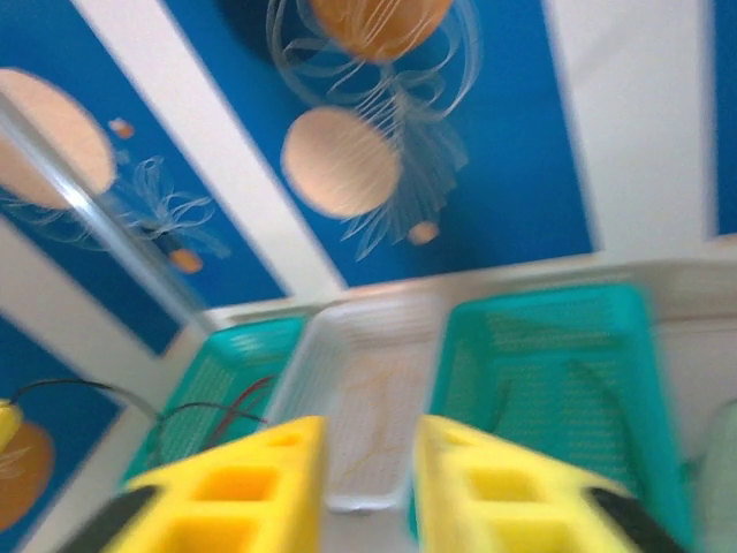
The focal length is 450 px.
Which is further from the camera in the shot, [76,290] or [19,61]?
[76,290]

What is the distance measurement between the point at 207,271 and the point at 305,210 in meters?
0.31

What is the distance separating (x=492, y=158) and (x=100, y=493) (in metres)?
0.86

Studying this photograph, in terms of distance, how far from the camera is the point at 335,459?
705 millimetres

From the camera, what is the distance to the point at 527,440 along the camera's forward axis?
0.59 meters

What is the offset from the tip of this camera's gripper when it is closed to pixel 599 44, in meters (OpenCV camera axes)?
(0.231, -0.265, 0.352)

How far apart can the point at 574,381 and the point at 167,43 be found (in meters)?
0.71

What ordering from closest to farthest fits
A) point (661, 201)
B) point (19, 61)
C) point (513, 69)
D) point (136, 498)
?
point (136, 498) < point (513, 69) < point (661, 201) < point (19, 61)

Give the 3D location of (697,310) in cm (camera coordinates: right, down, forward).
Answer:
(45.9, 4.7, 62.1)

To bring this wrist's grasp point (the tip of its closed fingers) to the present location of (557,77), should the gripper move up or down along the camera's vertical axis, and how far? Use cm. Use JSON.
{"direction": "up", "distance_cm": 24.5}

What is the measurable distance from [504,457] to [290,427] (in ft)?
0.13

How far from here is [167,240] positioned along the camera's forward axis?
877mm

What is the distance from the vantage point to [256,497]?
0.07 m

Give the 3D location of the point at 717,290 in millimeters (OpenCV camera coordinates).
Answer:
(468, 19, 595)

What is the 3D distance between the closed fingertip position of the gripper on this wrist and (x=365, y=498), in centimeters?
48.8

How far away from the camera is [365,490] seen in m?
0.64

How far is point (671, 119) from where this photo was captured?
473mm

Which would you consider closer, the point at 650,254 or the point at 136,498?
the point at 136,498

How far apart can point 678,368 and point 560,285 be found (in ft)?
0.59

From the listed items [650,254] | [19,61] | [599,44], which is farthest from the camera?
[19,61]

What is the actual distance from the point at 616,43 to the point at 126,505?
539mm

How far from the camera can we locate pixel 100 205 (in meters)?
0.84

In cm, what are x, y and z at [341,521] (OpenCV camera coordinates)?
(-3.5, 34.3, 63.0)

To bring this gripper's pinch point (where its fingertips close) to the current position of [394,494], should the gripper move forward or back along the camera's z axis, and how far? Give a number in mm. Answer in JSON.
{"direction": "forward", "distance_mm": 417}

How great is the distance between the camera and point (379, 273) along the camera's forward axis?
0.77 meters

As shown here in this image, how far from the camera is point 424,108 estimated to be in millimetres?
547

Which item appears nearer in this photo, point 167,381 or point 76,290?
point 76,290
